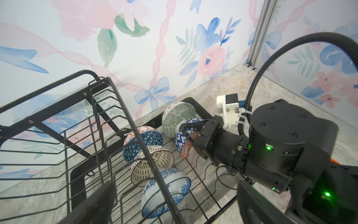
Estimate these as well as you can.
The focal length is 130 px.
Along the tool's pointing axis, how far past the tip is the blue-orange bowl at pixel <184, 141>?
180 mm

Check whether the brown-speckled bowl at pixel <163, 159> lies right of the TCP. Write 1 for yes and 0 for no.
0

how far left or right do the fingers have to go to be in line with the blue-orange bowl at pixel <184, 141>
right by 21 mm

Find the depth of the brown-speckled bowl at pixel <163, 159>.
328 mm

